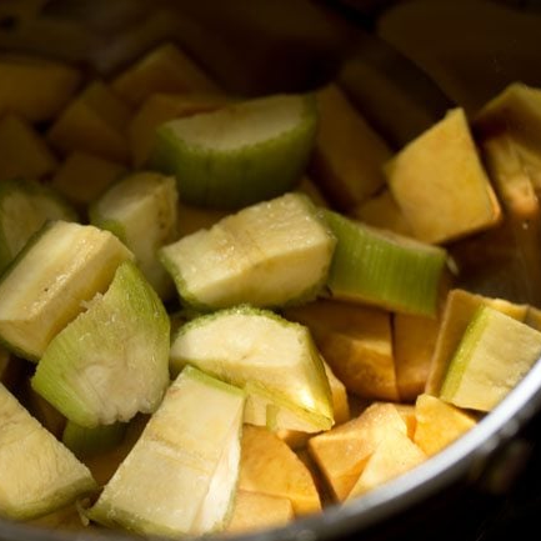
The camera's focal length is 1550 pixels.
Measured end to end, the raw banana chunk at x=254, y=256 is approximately 3.8 cm.
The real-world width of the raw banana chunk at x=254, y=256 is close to 2.3 cm.
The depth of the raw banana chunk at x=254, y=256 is 35.1 cm.
